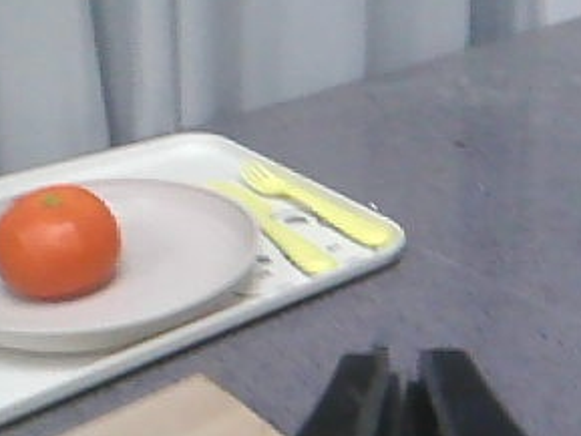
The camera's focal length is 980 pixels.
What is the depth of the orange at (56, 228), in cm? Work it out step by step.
True size ≈ 6.7 cm
Edges: (56, 185), (56, 300)
Size in pixels = 300 − 185 = 115 px
Distance from the camera = focal length × true size / size in pixels = 980 × 6.7 / 115 = 57.1 cm
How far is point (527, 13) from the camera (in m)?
1.217
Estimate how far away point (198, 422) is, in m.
0.463
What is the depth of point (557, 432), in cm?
48.8
